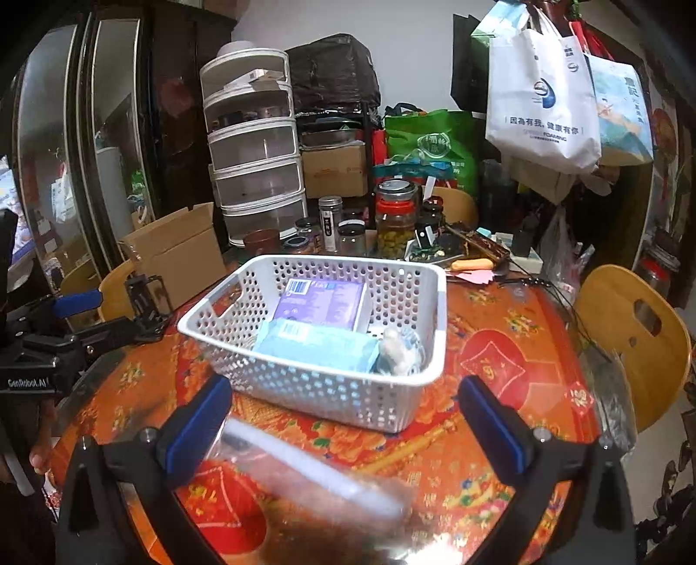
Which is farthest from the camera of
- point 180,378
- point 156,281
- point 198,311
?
point 156,281

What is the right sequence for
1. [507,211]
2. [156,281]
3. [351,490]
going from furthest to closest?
[507,211] > [156,281] > [351,490]

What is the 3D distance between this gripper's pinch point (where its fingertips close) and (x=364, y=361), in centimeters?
15.7

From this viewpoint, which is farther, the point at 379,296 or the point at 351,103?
the point at 351,103

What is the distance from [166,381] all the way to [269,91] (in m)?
0.65

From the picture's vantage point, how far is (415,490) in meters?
0.22

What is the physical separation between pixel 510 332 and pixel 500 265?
21.2 centimetres

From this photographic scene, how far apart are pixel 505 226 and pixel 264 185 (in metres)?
0.91

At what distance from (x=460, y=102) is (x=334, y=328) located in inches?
34.65

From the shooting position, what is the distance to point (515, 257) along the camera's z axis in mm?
544

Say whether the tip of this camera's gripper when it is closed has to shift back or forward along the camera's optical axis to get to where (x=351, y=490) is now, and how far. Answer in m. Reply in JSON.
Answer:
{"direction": "forward", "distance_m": 0.064}

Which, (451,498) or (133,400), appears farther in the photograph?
(133,400)

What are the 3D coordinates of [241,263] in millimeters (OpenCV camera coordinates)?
(-289, -97, 702)

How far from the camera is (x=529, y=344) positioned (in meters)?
0.36

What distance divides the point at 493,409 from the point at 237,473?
292mm

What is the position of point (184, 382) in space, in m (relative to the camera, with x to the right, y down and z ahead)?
(-0.261, 0.137, 0.363)

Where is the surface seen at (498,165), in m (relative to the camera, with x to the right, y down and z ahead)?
(0.626, -0.541, 0.859)

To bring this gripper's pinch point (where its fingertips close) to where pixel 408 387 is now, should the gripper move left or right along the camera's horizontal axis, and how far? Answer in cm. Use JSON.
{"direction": "right", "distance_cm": 4.8}

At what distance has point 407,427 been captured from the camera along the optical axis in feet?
0.94

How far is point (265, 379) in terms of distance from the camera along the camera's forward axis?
269 millimetres

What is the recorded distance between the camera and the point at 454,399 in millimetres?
308

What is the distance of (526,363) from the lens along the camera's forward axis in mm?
334

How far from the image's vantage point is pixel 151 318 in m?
0.45

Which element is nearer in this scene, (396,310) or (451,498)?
(451,498)

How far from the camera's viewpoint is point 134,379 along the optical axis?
362 mm

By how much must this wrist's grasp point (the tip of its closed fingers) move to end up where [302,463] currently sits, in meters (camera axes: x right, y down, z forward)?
(-0.041, 0.119, 0.086)

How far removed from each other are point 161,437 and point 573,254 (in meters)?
0.93
